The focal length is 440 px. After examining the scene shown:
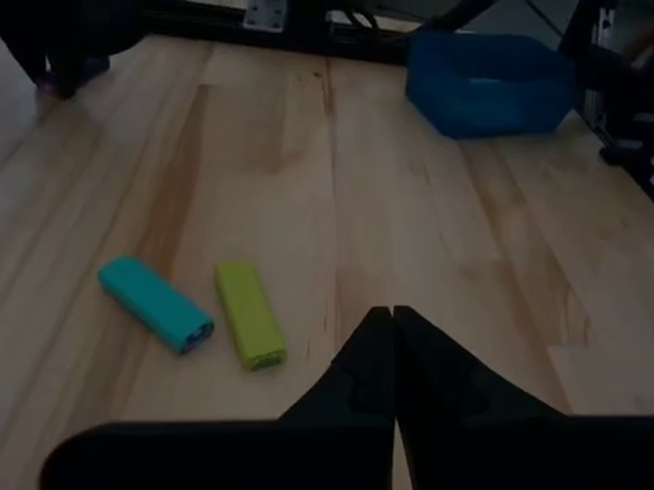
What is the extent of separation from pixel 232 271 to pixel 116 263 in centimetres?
7.0

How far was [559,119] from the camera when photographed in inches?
19.62

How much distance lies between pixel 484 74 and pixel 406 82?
107 millimetres

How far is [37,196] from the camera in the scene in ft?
1.094

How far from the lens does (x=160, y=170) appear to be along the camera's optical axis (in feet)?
1.218

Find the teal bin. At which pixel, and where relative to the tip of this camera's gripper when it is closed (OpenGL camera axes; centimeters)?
[493, 83], offset (15.0, 18.1, -32.1)

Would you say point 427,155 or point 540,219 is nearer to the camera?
point 540,219

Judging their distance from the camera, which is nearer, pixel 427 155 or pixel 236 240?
pixel 236 240

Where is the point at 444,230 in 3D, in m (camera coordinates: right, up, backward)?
(0.098, 0.012, -0.362)

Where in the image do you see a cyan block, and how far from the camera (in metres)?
[156, 302], 0.265 metres

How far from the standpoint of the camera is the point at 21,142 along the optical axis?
1.235ft

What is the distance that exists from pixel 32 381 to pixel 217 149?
0.775 feet

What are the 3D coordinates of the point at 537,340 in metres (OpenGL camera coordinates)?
(0.144, -0.066, -0.292)

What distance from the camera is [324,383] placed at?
68 mm

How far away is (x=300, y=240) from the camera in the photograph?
13.14 inches

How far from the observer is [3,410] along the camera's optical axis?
225 mm

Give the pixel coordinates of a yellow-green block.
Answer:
(250, 316)

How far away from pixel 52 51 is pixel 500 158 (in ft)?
1.423

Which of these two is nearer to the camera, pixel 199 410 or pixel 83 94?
pixel 199 410

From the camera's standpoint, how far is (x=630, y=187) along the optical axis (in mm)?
452
